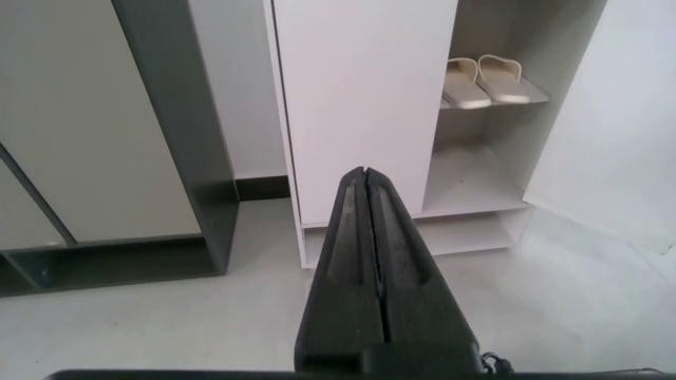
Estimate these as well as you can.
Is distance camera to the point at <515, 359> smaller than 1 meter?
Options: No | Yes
Yes
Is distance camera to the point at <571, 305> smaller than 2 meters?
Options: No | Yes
Yes
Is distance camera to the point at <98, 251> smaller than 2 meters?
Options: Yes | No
Yes
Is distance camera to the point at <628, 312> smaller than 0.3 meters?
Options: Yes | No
No
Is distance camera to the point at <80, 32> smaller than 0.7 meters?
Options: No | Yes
Yes
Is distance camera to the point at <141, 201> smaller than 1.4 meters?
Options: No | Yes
Yes
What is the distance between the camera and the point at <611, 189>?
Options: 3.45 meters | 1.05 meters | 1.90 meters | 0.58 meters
0.58 meters
